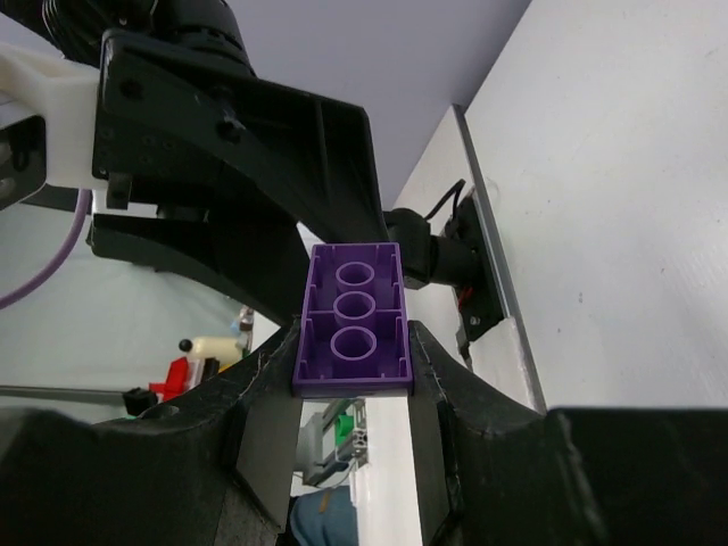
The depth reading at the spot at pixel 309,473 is 44.2 in.
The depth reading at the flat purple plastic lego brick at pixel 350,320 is 5.0 in.
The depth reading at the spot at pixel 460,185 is 25.0 in.
